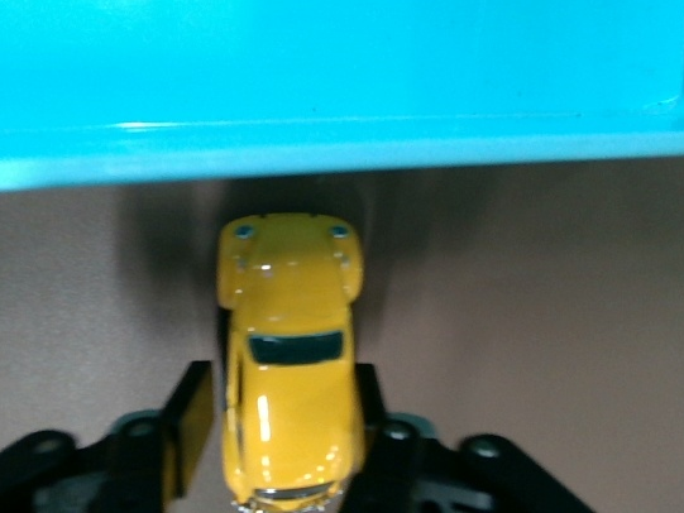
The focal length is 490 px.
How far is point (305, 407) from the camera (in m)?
0.134
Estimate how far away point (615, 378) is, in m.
0.207
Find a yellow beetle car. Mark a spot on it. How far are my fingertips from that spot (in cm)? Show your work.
Where the fingertips would meet: pixel (284, 389), depth ~ 16.4 cm
Yellow beetle car: pixel (290, 267), depth ~ 14.4 cm
Ahead = object depth - fingertip depth = 14.4 - 16.4 = -2.0 cm
Right of the fingertips ~ 0.3 cm
Down from the fingertips ~ -4.3 cm
Straight-line distance = sqrt(ahead**2 + right**2 + down**2) = sqrt((-2.0)**2 + 0.3**2 + (-4.3)**2) = 4.8 cm
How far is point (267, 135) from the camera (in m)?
0.154
